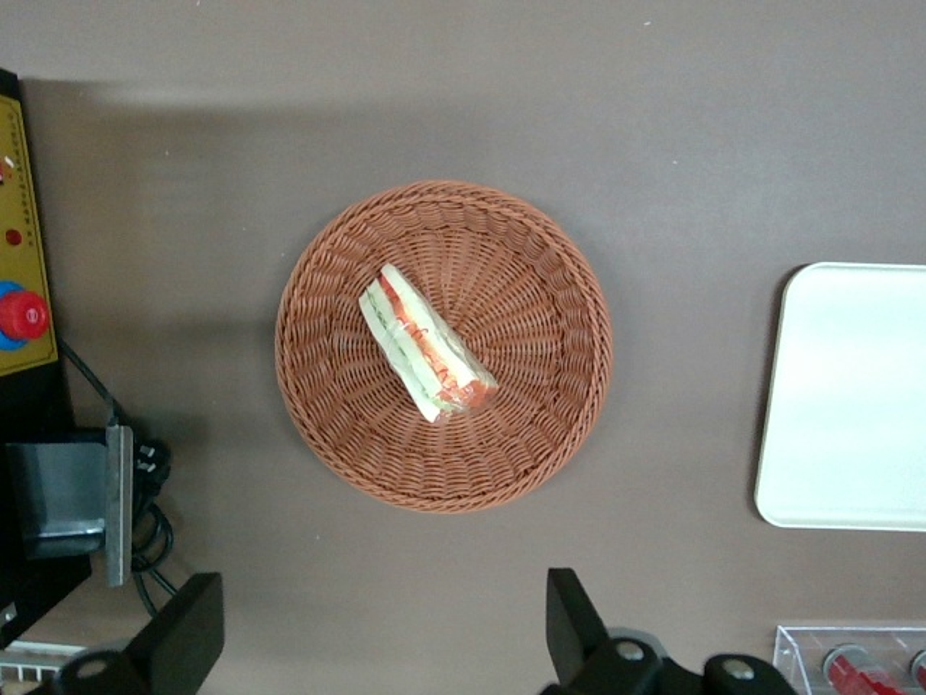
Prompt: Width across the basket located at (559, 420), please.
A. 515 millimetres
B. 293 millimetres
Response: B.

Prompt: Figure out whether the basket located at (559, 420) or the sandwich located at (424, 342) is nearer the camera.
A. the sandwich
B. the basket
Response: A.

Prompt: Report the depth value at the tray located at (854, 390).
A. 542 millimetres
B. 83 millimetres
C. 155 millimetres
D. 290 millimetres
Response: A.

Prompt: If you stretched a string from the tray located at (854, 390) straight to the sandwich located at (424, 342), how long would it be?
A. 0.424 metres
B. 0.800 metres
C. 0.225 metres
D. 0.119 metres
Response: A.

